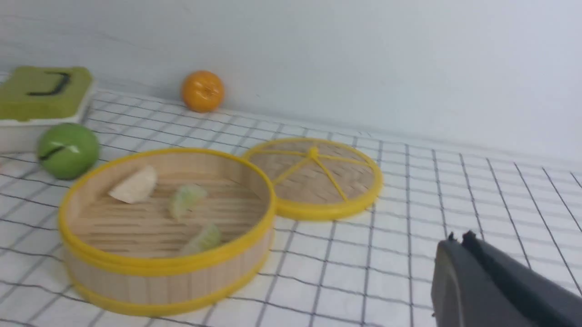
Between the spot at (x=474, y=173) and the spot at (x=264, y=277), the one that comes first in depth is the spot at (x=264, y=277).
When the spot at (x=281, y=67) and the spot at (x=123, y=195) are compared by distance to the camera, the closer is the spot at (x=123, y=195).
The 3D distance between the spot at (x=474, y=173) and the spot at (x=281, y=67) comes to 39 centimeters.
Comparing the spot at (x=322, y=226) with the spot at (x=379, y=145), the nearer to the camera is the spot at (x=322, y=226).
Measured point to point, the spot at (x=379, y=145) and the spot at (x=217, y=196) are 35 centimeters apart.
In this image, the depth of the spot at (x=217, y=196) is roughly 52 centimeters.
